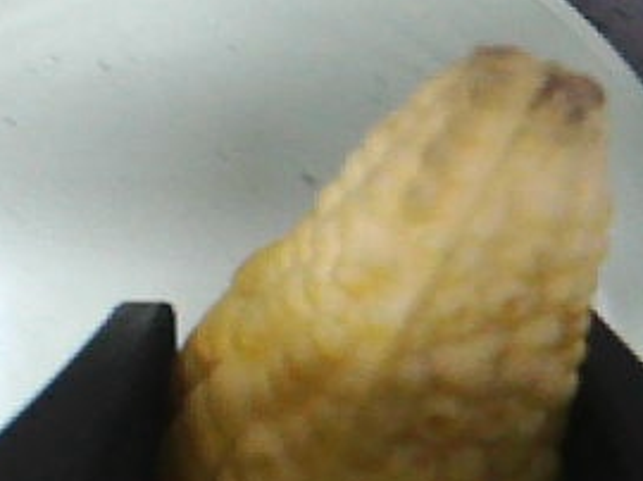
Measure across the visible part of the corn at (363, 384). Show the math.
True size ≈ 3.5 cm
Edges: (184, 351), (564, 422)
Size in the image = √((564 − 184)² + (422 − 351)²) = 387 px
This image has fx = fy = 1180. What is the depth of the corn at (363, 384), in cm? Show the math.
Depth = focal length × true size ÷ size in the image = 1180 × 3.5 ÷ 387 = 10.7 cm
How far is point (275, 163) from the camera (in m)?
0.228
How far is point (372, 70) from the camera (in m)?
0.224
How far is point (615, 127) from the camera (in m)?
0.224
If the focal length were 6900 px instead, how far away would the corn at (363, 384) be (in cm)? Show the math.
Depth = focal length × true size ÷ size in the image = 6900 × 3.5 ÷ 387 = 62.4 cm
